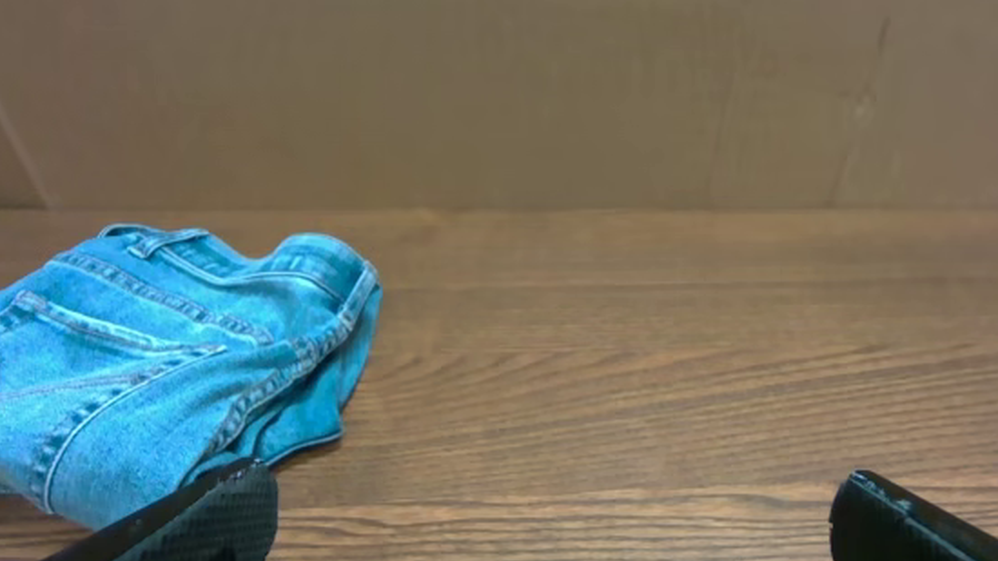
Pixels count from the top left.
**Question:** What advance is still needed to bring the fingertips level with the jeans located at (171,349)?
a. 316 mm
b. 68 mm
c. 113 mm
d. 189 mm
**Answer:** d

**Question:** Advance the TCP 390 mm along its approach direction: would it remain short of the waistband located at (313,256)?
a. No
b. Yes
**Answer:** a

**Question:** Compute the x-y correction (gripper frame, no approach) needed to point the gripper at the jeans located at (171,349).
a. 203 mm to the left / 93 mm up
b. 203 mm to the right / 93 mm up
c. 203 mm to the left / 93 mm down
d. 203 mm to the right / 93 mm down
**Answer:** c

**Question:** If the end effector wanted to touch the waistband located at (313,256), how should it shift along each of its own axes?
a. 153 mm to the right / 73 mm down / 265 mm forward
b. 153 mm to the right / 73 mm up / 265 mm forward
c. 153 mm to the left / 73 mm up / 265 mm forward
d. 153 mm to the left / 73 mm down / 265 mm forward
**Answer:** d

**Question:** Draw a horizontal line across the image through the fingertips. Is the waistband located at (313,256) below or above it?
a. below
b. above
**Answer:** b

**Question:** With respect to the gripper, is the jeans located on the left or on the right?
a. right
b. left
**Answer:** b

